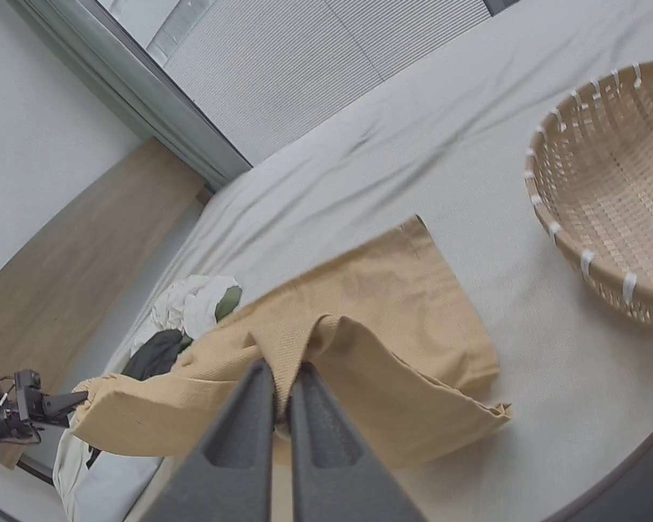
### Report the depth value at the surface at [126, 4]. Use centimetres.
75.2 cm

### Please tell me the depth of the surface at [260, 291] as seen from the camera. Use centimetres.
51.3 cm

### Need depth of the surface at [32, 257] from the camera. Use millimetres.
628 mm

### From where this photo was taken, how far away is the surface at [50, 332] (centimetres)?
63.0 cm

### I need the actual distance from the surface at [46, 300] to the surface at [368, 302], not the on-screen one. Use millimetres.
1014 mm

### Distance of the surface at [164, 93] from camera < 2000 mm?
Yes

